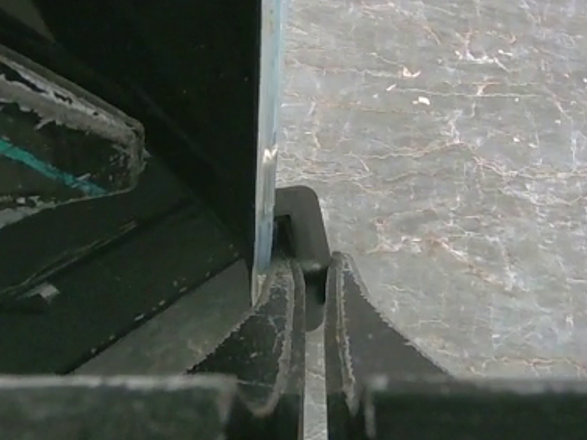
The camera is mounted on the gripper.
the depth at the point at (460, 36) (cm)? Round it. Maybe 42 cm.
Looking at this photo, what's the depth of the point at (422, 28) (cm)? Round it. The depth is 42 cm.
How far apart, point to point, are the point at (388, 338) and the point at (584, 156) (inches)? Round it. 13 in or so.
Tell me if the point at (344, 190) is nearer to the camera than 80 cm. yes
